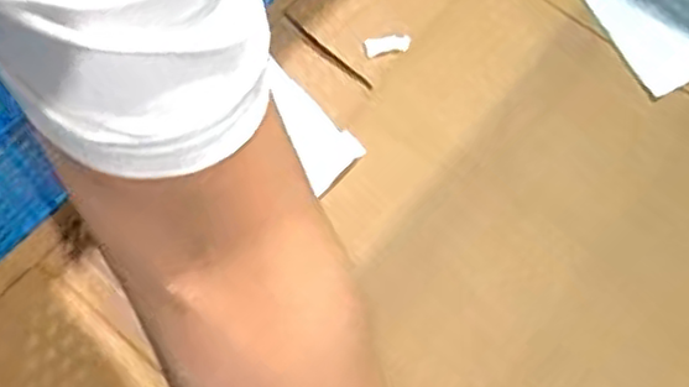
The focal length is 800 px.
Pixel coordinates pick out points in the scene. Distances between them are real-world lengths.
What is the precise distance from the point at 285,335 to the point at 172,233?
0.05 m

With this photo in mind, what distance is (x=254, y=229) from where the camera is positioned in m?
0.26

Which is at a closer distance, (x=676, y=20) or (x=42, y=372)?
(x=42, y=372)

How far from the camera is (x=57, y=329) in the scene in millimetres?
555

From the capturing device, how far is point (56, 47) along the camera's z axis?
184 mm

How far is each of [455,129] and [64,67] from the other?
18.86 inches

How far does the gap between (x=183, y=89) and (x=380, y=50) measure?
1.443ft

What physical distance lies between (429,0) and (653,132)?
0.21 m

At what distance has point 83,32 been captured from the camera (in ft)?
0.60

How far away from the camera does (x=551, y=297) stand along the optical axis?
0.60 m

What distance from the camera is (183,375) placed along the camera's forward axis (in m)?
0.29

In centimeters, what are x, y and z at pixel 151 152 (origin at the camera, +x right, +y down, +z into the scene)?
(-5.2, -1.1, 21.5)

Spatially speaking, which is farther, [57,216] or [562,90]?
[562,90]

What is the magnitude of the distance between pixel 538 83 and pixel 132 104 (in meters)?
0.50

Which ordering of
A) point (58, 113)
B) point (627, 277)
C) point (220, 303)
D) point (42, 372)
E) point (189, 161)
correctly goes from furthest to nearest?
point (627, 277) > point (42, 372) > point (220, 303) > point (189, 161) > point (58, 113)

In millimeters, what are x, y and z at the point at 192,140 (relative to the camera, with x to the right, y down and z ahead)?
(-42, -15, 220)

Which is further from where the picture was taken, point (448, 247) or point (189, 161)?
point (448, 247)

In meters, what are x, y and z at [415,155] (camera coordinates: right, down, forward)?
(0.055, -0.031, 0.629)

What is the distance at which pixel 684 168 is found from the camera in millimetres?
631

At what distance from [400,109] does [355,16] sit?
83 mm

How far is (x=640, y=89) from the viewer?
644 millimetres

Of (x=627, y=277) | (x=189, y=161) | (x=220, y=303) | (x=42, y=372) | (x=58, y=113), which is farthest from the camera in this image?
(x=627, y=277)

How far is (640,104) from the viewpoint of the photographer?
644 mm
